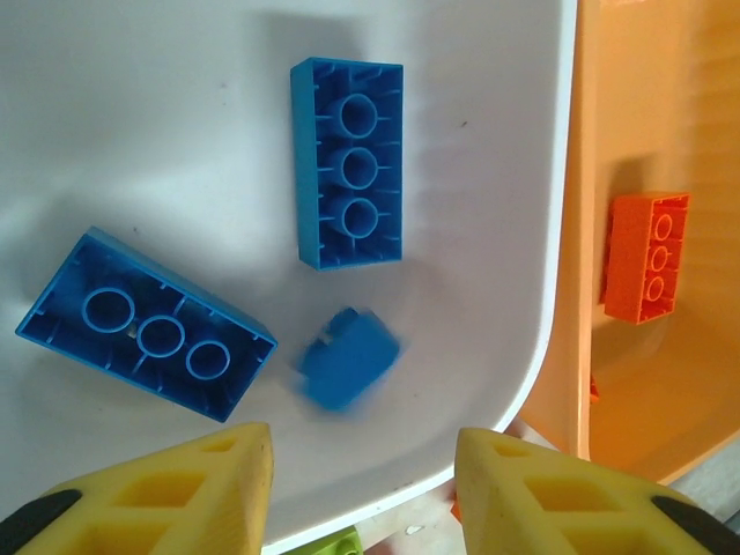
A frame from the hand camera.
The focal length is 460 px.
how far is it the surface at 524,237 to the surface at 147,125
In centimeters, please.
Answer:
12.0 cm.
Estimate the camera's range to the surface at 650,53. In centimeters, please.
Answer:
22.0 cm.
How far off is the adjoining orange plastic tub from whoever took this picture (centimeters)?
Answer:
13.8 cm.
